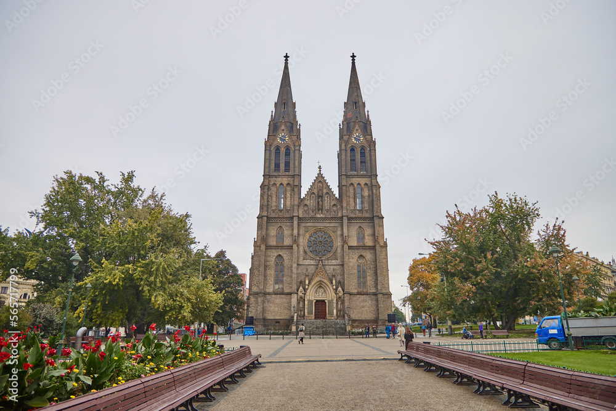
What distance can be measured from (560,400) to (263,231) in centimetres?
4215

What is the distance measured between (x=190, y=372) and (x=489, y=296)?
2698 centimetres

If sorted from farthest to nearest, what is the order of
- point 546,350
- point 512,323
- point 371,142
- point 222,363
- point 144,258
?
point 371,142 > point 512,323 > point 144,258 > point 546,350 > point 222,363

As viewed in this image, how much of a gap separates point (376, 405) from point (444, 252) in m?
26.7

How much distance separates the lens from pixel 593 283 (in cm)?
2980

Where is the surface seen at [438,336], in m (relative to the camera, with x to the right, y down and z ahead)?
(11.88, 11.85, 34.41)

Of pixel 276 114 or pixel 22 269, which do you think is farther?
pixel 276 114

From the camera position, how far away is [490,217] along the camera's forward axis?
3216 centimetres

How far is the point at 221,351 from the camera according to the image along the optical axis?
41.0 ft

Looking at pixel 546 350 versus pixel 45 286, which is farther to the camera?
pixel 45 286

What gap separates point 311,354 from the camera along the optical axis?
705 inches

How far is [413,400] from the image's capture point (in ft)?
25.4

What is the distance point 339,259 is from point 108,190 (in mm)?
26445

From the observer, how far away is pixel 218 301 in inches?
1085

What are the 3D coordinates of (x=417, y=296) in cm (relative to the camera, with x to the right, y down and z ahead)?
(1486, 1232, 5122)

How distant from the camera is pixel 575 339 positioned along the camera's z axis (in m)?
17.1

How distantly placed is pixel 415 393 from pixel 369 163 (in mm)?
43712

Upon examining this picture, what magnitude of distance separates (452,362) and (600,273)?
1081 inches

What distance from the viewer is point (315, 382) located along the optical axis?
981cm

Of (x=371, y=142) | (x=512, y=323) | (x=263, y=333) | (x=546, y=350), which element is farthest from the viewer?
(x=371, y=142)

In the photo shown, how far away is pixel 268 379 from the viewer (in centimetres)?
1062

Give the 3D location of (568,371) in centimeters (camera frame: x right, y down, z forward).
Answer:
(422, 269, 613)

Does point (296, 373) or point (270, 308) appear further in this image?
point (270, 308)
